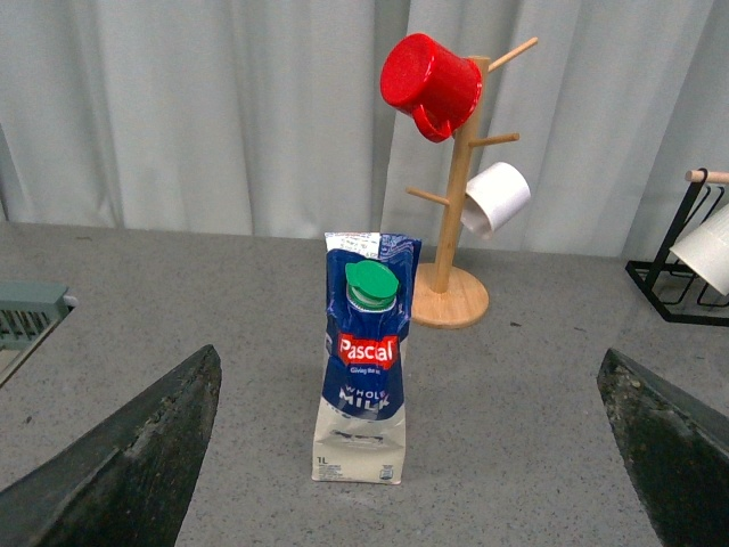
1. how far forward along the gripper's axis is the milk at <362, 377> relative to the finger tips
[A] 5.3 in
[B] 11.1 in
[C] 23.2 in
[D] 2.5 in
A
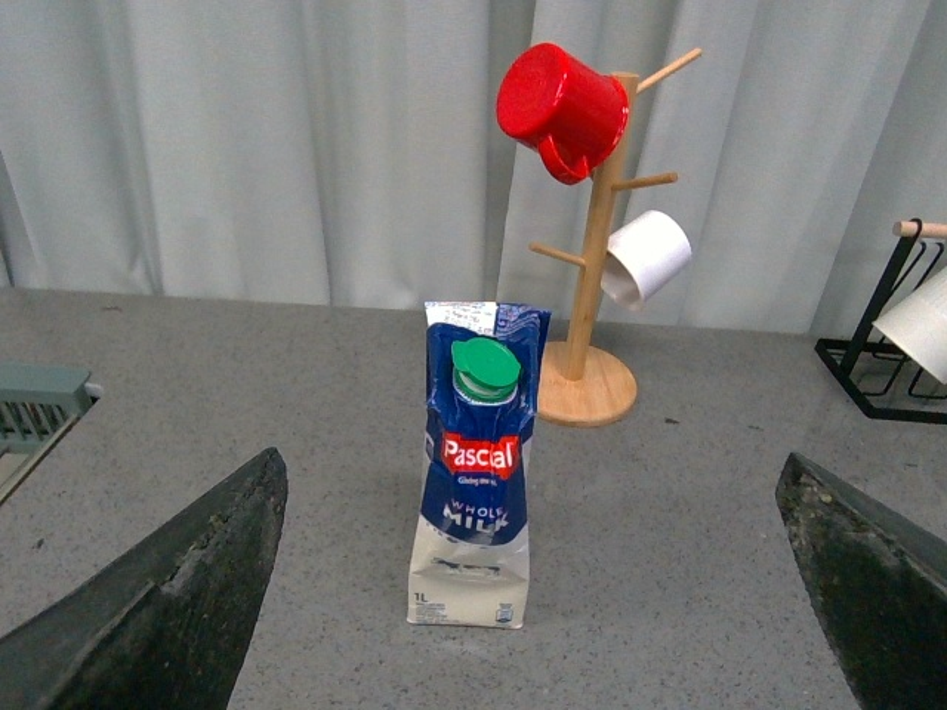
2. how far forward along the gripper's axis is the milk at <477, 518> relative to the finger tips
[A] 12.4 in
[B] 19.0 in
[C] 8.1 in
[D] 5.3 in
D
